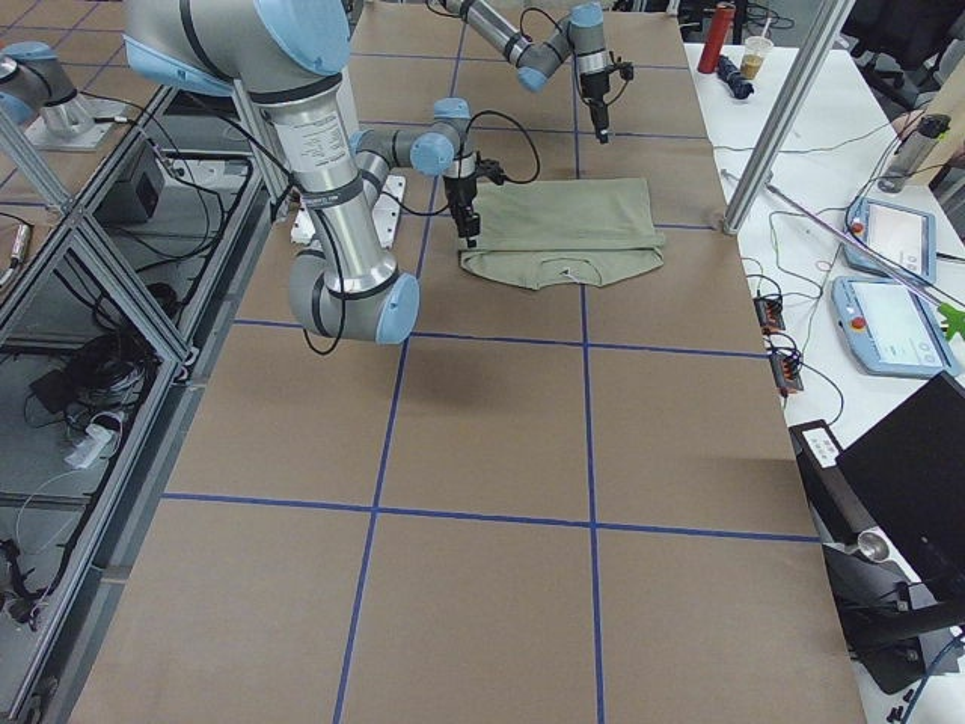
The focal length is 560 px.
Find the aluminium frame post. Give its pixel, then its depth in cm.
(824, 30), 102.5 cm
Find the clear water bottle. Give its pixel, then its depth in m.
(914, 147), 1.640 m
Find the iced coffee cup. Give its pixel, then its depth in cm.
(756, 50), 201.8 cm
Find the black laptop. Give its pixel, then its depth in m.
(909, 468), 0.861 m
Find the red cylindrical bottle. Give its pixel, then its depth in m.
(719, 26), 1.945 m
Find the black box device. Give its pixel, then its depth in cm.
(137, 193), 241.9 cm
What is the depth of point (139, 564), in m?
0.962
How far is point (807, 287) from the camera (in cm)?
147.3
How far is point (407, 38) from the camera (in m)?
2.042
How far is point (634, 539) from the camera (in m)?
0.992
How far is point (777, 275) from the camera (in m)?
1.497
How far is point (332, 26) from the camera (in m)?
0.634
